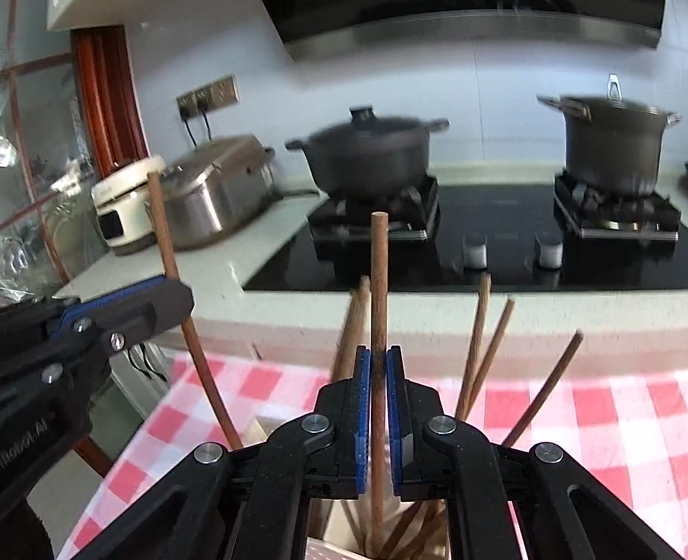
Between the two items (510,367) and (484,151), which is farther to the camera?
(484,151)

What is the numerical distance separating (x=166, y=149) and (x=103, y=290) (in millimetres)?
644

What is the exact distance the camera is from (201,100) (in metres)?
0.930

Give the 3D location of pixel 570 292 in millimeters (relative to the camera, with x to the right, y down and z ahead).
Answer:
(277, 16, 353)

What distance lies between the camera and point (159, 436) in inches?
16.15

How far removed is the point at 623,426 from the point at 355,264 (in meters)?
0.434

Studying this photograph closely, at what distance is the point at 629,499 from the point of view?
0.630ft

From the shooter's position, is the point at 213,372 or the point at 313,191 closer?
the point at 213,372

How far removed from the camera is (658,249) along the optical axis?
1.211ft

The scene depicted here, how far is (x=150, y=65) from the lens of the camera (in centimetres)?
91.6

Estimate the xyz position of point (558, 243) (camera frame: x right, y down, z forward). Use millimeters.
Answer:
(274, -46, 375)

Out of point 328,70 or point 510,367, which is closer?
point 510,367

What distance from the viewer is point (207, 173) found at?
670 millimetres

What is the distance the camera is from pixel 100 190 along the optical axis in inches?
30.17

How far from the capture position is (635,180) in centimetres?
37.7

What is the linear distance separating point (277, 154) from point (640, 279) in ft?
3.116

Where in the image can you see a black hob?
(485, 252)

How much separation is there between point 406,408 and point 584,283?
0.397 m
